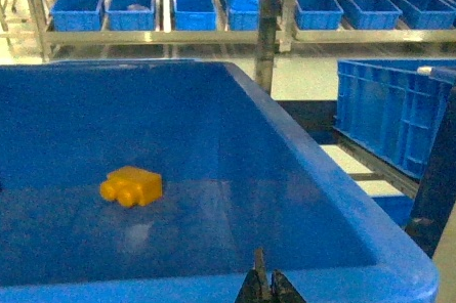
Q1. The orange-yellow block is how far from the camera?
Options: 52.5 centimeters | 25.2 centimeters
A1. 52.5 centimeters

Q2. Could you tell me the width of the orange-yellow block?
Options: 2.4 centimeters | 7.9 centimeters | 14.2 centimeters | 4.4 centimeters
A2. 7.9 centimeters

